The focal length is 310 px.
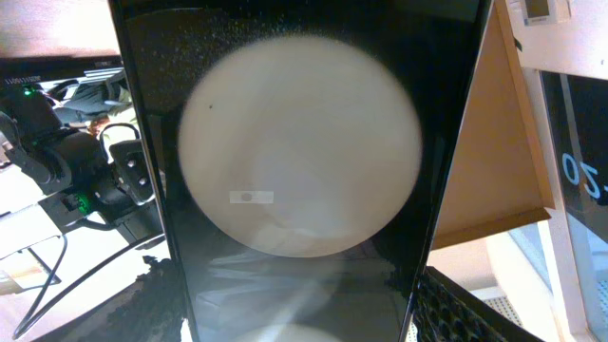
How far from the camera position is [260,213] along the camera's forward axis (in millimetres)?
79

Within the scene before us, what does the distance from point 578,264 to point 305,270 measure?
1128mm

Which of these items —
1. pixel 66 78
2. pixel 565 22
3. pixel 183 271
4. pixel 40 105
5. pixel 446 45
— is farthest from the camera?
pixel 565 22

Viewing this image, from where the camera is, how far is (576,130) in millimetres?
666

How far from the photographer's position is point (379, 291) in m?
0.09

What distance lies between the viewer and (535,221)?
88.5 cm

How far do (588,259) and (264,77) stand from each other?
1.10 m

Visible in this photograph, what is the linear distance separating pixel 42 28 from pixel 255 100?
40.9 cm

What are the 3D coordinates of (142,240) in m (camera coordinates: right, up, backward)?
(-0.217, -0.092, -0.409)

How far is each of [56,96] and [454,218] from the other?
3.226ft

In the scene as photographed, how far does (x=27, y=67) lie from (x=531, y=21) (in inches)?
34.81

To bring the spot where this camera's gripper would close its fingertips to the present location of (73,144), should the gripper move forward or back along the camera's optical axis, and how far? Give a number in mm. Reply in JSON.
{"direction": "forward", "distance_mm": 307}

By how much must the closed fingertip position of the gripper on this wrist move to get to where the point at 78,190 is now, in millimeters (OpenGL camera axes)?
(-293, 10, -302)

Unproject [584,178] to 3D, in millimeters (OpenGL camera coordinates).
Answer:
(645, -14, -703)

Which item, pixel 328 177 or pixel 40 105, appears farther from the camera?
pixel 40 105

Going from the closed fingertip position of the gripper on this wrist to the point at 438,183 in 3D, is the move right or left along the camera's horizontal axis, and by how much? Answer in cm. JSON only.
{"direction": "right", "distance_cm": 3.5}

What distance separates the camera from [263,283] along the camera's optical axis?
0.09m

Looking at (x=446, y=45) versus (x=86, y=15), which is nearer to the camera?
(x=446, y=45)

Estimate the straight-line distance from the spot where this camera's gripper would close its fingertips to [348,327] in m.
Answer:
0.02

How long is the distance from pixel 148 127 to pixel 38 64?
1.646 feet

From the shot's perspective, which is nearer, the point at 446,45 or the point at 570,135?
the point at 446,45

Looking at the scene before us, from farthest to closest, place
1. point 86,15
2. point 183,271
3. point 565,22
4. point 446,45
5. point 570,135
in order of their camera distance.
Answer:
point 570,135 > point 565,22 > point 86,15 > point 183,271 > point 446,45

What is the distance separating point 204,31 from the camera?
0.204 ft

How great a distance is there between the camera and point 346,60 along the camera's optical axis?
6.5 cm

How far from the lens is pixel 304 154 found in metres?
0.07

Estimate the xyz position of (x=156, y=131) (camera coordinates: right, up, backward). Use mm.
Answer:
(-34, 9, -71)

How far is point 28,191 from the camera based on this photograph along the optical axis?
403mm
